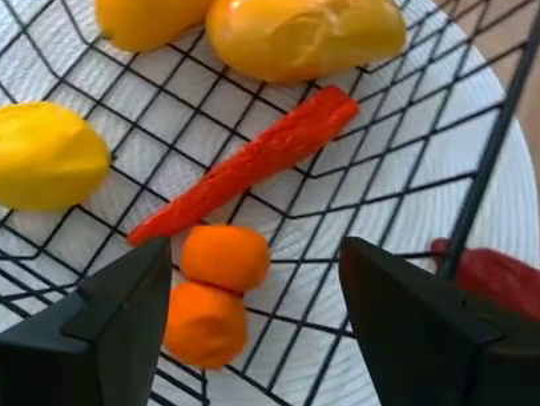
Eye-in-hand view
- Tell me which of the small round orange toy fruit at <226, 249> and the basket at <11, 47> sits nearer to the lens.
[A] the basket
[B] the small round orange toy fruit
- [B] the small round orange toy fruit
- Okay, and how long is the small round orange toy fruit at <226, 249>?
[A] 4 cm
[B] 2 cm
- [A] 4 cm
- Can you tell how far the lemon at <33, 153> is from the camera?
[A] 12 cm
[B] 20 cm
- [B] 20 cm
- Would a 1.5 cm slot accommodate the small round orange toy fruit at <226, 249> widthwise?
[A] Yes
[B] No
- [B] No
